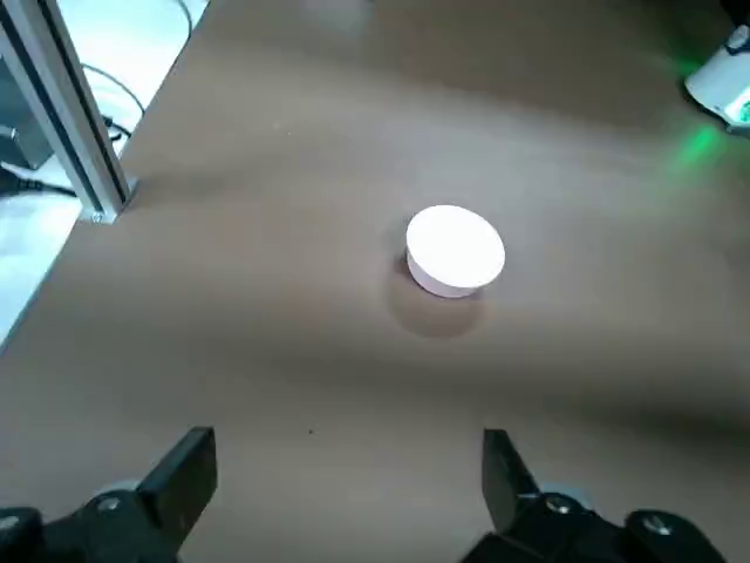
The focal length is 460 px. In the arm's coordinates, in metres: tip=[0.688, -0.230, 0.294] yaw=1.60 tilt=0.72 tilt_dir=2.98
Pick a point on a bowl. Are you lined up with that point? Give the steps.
Bowl: pixel (454, 250)
Where the gripper would land, going straight down: (317, 523)
Error right in the image: about 0.136 m
Error up in the image: about 0.288 m
Image right, in the arm's axes = (cos(yaw), sin(yaw)) = (cos(1.60), sin(1.60)) = (-0.029, 1.000)
Image up, in the arm's axes = (-sin(yaw), cos(yaw)) = (-1.000, -0.029)
Move = error right * image right + error up * image up = 0.136 * (-0.029, 1.000) + 0.288 * (-1.000, -0.029) = (-0.292, 0.128) m
Target = tip + move = (0.688, -0.230) + (-0.292, 0.128) = (0.396, -0.102) m
Distance to move = sqrt((-0.292)^2 + 0.128^2) = 0.319 m
Lined up (within 0.02 m)? 0.319 >= 0.02, so no
